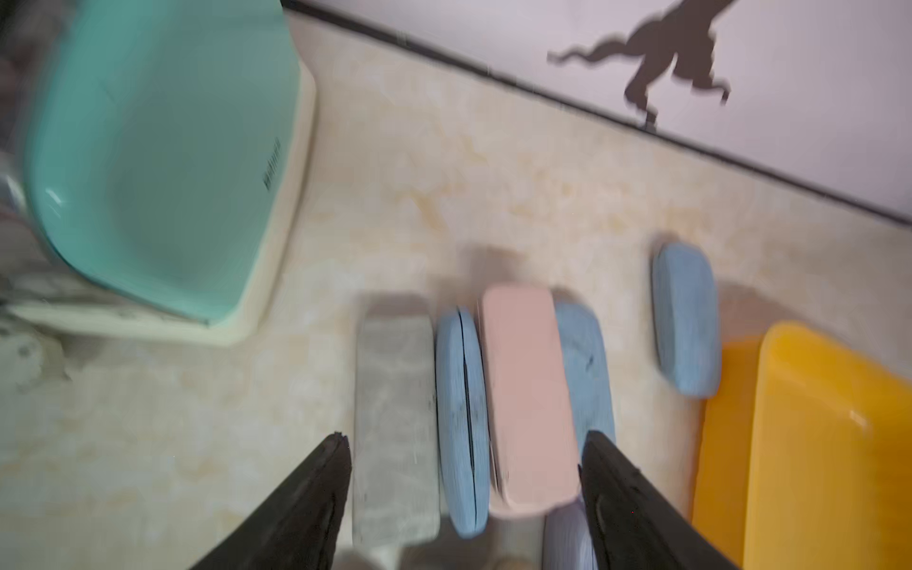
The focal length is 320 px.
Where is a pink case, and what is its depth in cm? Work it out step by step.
Position in the image: (530, 414)
Opposite edges: (488, 401), (569, 396)
Span in pixels = √((569 - 488)² + (401 - 396)²) = 81 px
Actual span ≈ 6.7 cm
Distance = focal length × actual span / span in pixels = 320 × 6.7 / 81 = 26.5 cm
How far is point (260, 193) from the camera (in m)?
0.250
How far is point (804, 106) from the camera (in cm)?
44.1
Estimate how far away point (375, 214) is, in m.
0.324
